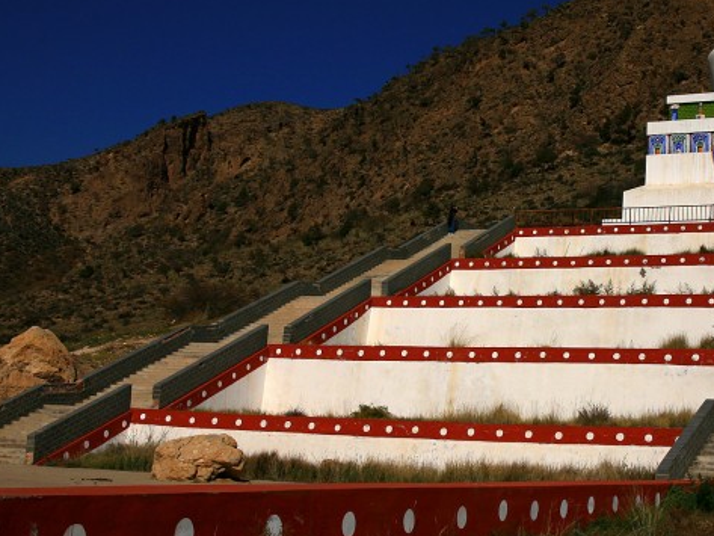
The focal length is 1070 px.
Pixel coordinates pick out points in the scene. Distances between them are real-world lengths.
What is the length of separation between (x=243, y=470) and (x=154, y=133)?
6943 cm

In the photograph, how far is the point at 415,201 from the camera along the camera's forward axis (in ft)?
178

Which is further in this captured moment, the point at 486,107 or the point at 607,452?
the point at 486,107

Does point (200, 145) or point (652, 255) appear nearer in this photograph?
point (652, 255)

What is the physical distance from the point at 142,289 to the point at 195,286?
8.47 metres

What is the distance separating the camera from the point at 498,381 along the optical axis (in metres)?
17.5

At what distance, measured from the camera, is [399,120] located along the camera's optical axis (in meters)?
65.1

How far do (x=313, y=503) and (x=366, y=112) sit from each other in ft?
208

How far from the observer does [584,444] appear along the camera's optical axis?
1384 cm

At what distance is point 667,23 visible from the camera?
57839mm

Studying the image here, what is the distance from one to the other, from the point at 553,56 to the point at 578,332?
146 ft

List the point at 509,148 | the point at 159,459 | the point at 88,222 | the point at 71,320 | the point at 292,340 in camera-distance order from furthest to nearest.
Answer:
1. the point at 88,222
2. the point at 509,148
3. the point at 71,320
4. the point at 292,340
5. the point at 159,459

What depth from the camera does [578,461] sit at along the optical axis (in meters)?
13.8

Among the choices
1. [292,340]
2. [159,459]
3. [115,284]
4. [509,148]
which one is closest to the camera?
[159,459]

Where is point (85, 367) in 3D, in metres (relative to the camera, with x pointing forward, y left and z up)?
(22.66, 5.58, -2.05)

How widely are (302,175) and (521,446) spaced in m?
51.9

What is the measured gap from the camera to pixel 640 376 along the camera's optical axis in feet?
53.5

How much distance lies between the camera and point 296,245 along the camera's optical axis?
1908 inches

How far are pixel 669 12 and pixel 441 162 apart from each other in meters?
15.4

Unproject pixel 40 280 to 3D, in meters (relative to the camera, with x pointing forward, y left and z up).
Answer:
(57.67, 16.54, -0.62)

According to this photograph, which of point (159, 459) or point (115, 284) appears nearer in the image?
point (159, 459)

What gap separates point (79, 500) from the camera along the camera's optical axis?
193 inches

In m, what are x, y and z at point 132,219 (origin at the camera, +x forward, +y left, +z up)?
(75.63, 15.50, 3.36)
